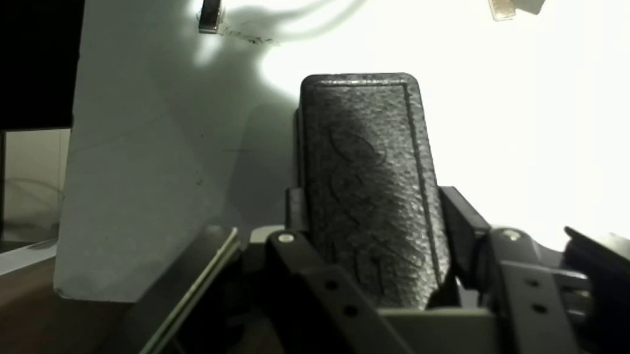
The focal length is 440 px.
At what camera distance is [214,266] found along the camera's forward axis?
0.108m

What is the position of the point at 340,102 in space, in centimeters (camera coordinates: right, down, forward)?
(1.0, -3.0, 17.3)

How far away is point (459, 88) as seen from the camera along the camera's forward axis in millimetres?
205

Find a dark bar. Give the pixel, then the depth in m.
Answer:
(213, 0), 0.221 m

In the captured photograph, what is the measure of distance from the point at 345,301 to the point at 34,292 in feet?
2.621

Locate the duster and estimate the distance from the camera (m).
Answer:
(361, 151), 0.162 m

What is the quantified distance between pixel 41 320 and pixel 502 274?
0.669 meters

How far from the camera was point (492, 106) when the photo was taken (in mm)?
203

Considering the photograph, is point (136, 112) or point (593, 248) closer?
point (593, 248)

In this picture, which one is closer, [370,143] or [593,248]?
[593,248]

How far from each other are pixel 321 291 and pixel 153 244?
0.139 meters

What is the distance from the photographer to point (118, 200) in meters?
0.213

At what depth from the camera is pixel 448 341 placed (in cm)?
8.9

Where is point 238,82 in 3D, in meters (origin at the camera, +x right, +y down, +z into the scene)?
(-0.038, -0.047, 0.216)

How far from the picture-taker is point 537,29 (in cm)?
20.4

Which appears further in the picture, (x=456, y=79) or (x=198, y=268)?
(x=456, y=79)

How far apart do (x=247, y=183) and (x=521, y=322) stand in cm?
14.5

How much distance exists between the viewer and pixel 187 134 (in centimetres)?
21.5

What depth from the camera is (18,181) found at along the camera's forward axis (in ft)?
4.024
